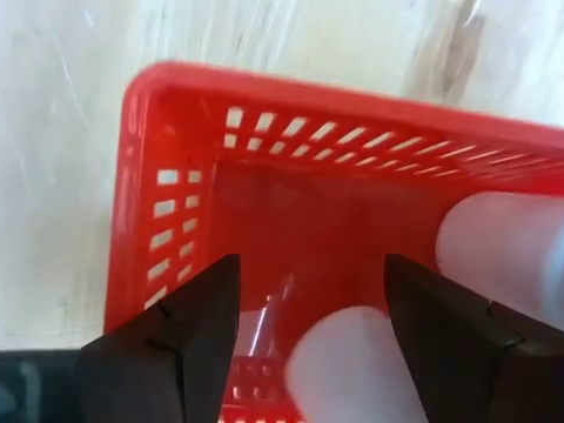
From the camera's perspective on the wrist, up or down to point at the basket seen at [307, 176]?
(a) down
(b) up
b
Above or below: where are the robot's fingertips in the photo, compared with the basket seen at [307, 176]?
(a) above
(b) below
b
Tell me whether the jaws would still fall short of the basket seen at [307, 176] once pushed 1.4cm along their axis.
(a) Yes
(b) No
a
